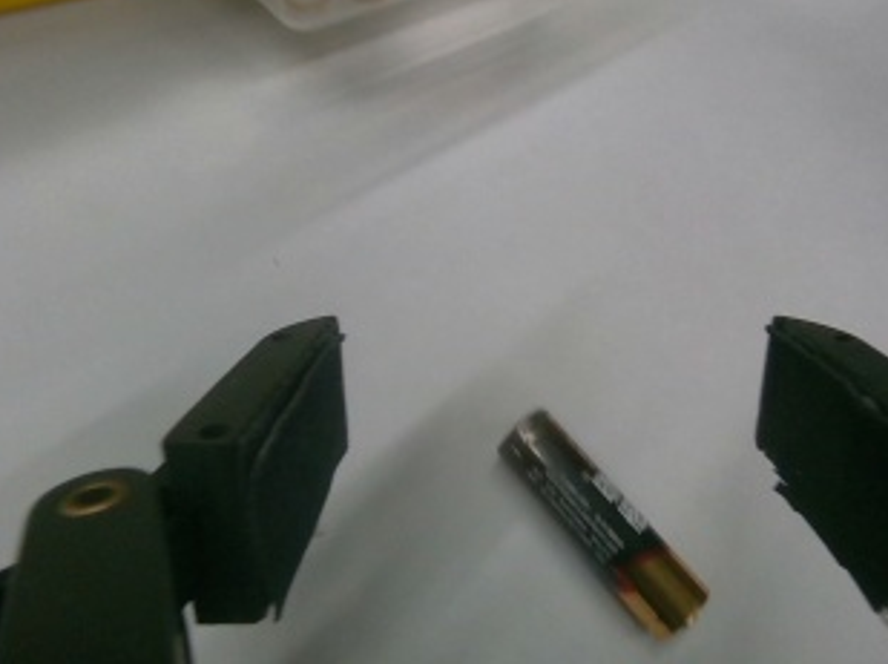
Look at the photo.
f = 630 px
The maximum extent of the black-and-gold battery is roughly 4.9 centimeters.
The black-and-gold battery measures 1.3 centimeters across.
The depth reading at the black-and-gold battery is 12.2 centimeters.
